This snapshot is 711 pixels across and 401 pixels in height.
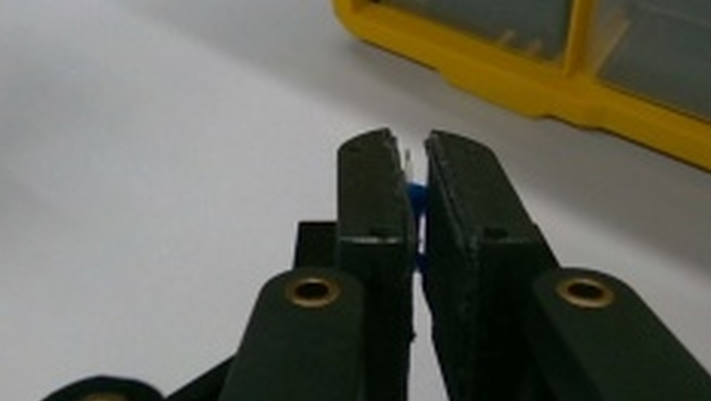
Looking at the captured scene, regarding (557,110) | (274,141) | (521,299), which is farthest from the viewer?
(274,141)

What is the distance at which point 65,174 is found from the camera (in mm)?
337

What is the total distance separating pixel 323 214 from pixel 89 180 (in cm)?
12.5

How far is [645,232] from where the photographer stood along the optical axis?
0.275 m

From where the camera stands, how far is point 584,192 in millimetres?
291

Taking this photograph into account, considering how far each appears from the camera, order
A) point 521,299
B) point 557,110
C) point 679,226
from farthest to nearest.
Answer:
point 557,110
point 679,226
point 521,299

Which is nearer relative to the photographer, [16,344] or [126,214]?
[16,344]

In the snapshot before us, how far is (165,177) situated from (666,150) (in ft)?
0.768

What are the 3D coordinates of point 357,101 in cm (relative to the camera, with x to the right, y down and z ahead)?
(0.1, -5.2, 34.6)

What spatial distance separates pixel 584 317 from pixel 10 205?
0.324 meters

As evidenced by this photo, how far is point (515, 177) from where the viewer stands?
301 mm

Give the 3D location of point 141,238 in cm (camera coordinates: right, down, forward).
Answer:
(-9.8, 1.7, 30.4)

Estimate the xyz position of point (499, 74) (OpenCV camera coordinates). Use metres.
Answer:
(0.070, -0.061, 0.314)

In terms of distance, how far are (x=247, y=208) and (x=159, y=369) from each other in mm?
82

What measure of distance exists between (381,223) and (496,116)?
0.257 meters

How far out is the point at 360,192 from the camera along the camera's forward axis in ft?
0.295

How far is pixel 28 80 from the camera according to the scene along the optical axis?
0.393 meters

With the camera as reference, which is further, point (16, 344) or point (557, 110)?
point (557, 110)

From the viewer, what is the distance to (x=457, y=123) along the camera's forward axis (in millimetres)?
328

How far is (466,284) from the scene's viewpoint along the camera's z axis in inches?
3.15

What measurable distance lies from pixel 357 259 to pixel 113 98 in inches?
12.96

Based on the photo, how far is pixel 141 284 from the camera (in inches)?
11.34

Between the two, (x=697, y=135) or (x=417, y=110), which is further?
(x=417, y=110)
